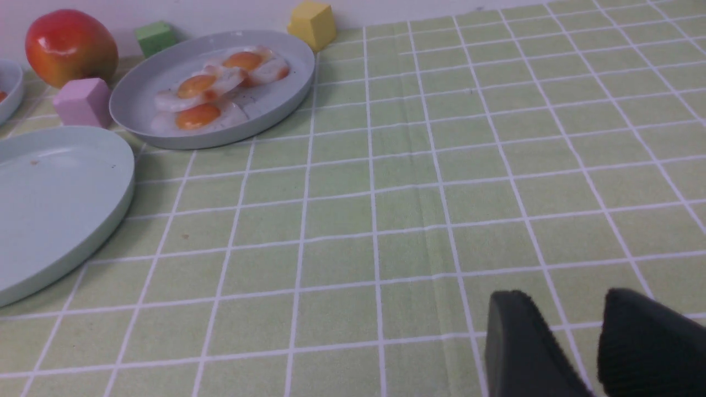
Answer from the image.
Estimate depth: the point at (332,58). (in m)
0.497 meters
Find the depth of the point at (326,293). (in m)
0.290 meters
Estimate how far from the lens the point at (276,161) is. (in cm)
38.7 centimeters
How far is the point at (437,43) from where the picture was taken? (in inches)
19.4 inches
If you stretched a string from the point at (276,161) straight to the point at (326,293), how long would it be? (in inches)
5.4 inches
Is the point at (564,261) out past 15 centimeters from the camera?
yes
